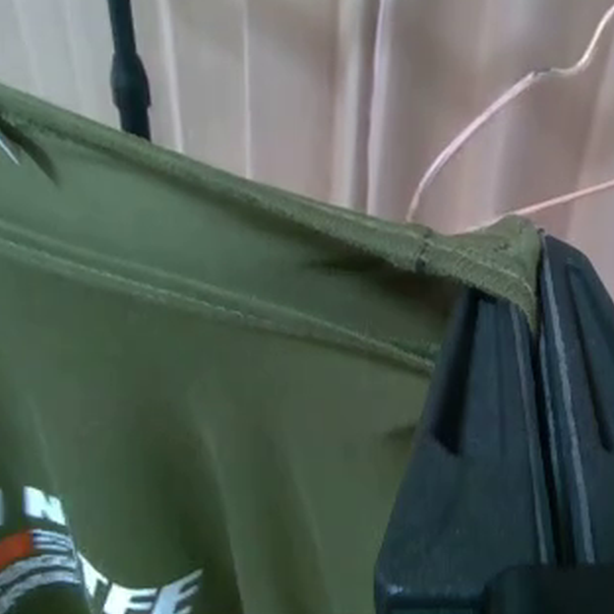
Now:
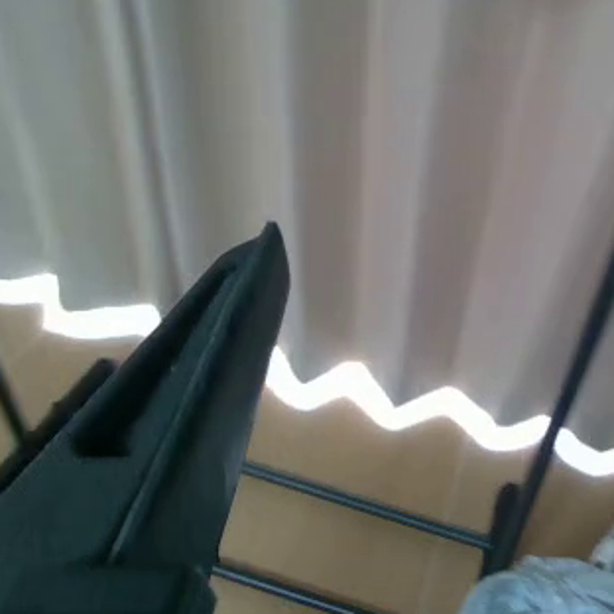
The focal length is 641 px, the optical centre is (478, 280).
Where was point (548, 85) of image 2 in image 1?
out of view
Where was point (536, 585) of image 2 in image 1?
out of view
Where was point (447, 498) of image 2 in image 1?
out of view
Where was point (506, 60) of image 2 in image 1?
out of view
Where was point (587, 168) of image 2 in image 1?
out of view
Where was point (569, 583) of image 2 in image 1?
out of view
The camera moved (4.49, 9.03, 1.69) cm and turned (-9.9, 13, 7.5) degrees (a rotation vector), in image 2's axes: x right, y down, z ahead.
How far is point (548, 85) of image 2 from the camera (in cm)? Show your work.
Same point in image 1: out of view, so can't triangulate
Depth ≈ 78.6 cm
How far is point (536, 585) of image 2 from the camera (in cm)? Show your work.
Same point in image 1: out of view, so can't triangulate
Depth ≈ 46.6 cm
